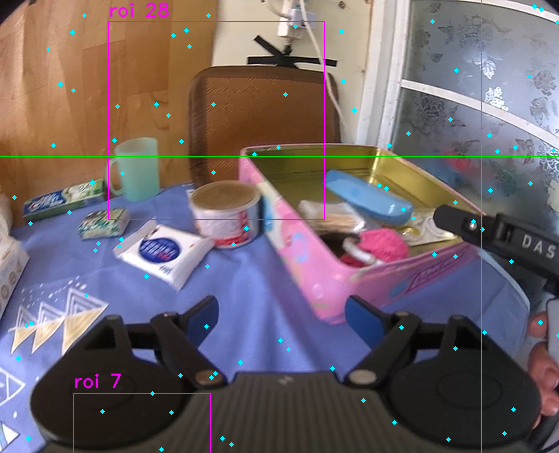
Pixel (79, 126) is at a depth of 35 cm.
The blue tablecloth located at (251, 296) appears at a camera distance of 24 cm.
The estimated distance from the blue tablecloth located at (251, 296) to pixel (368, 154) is 41 cm.
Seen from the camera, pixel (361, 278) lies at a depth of 20 cm.
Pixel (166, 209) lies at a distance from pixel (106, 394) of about 38 cm.
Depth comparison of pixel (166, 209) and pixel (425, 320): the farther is pixel (166, 209).
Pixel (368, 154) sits 51 cm from the camera.
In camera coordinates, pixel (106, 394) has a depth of 4 cm.
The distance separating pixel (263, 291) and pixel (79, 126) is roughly 48 cm.
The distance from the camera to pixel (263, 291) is 25 cm.
